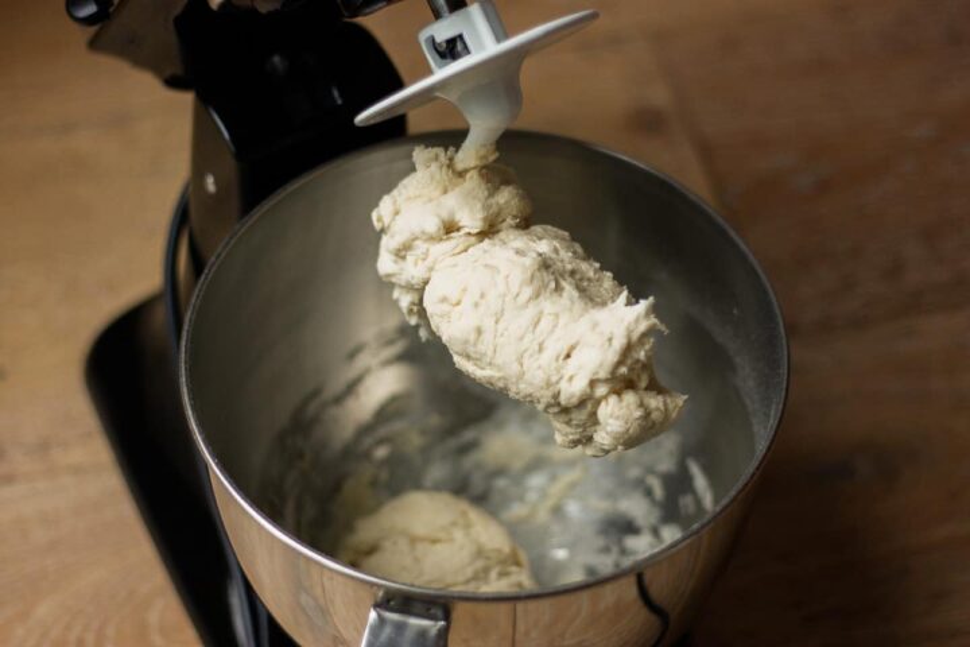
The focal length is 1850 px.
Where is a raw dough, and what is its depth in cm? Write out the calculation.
Position in the image: (522, 303)
Opposite edges: (400, 185), (656, 433)
Size in the image = sqrt((656 - 400)^2 + (433 - 185)^2) = 356 px
Actual size: about 13.2 cm
Distance from the camera = focal length * actual size / size in the image = 1850 * 13.2 / 356 = 68.6 cm
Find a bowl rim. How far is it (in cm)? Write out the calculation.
Position in the image: (464, 593)
Opposite edges: (178, 378), (787, 394)
Size in the image = sqrt((787 - 178)^2 + (394 - 378)^2) = 609 px
Actual size: about 21.9 cm
Distance from the camera = focal length * actual size / size in the image = 1850 * 21.9 / 609 = 66.5 cm
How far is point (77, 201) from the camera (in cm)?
96.5
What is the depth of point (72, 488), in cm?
86.1
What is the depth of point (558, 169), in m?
0.802
